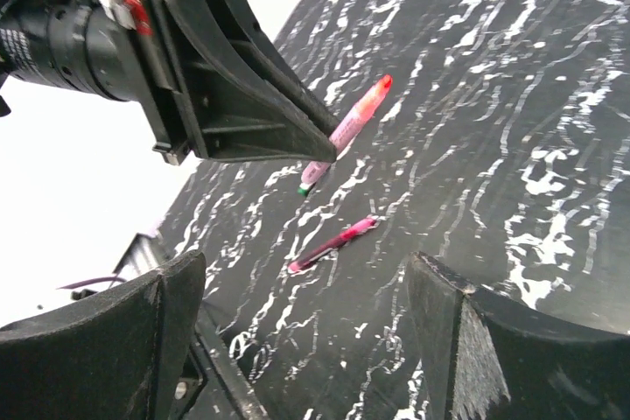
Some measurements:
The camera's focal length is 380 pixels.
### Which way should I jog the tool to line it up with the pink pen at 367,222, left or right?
Right for the pink pen at 367,222.

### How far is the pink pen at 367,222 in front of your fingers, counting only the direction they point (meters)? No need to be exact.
About 0.16m.

